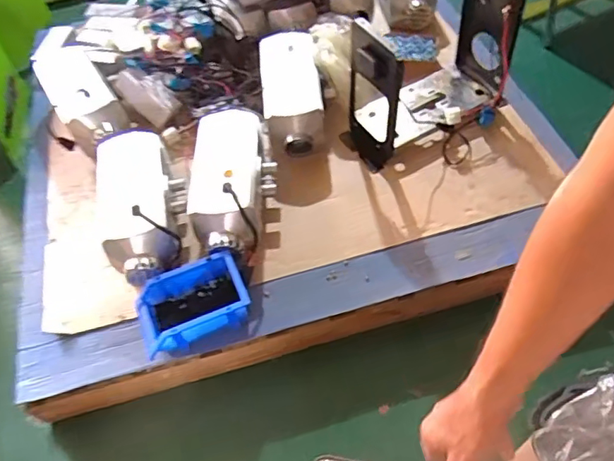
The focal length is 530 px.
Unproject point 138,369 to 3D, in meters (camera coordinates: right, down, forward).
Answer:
(-0.274, 0.227, 0.859)

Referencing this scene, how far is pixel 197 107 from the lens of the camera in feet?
3.836

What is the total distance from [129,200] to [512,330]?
764mm

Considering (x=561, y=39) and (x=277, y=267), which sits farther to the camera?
(x=561, y=39)

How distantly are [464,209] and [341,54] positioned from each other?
16.39 inches

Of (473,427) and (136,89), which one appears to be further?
(136,89)

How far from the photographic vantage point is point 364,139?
3.581 ft

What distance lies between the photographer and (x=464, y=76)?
1151 millimetres

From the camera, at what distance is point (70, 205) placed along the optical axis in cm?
107.6

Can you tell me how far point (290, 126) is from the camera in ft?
3.425

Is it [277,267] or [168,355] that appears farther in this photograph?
[277,267]

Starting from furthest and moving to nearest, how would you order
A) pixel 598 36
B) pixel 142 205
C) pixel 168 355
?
1. pixel 598 36
2. pixel 142 205
3. pixel 168 355

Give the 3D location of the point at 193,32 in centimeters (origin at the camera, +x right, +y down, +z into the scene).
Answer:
(-25.7, -44.9, 120.6)

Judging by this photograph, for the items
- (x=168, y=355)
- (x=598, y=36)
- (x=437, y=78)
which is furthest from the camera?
(x=598, y=36)

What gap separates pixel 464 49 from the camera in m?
1.121

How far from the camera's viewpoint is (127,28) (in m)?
1.281

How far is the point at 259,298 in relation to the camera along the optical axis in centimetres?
91.7

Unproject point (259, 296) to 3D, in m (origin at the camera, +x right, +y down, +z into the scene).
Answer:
(-0.083, 0.116, 0.919)

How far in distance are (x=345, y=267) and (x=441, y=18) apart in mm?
728

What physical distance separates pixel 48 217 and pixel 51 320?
228 millimetres

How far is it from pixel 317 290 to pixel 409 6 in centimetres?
79.4

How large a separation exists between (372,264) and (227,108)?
1.490ft

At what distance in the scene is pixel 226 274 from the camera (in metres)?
0.906
